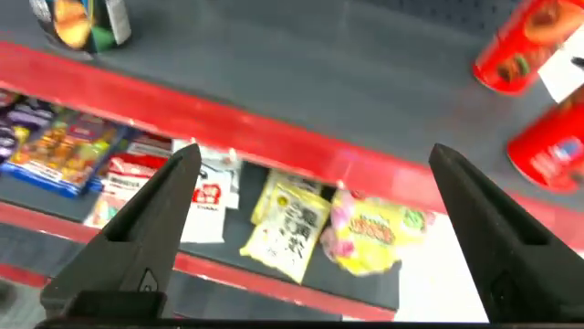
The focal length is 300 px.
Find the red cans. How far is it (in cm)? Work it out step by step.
Pixel: (535, 46)
Opposite edges: (509, 22), (549, 56)
Size in the image = √((549 - 509)² + (56 - 22)²) = 52 px
True size ≈ 5.9 cm
Depth = focal length · true size / size in the image = 300 · 5.9 / 52 = 34.0 cm
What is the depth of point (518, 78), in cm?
35.4
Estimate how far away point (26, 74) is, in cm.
26.3
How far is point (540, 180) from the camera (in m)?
0.27
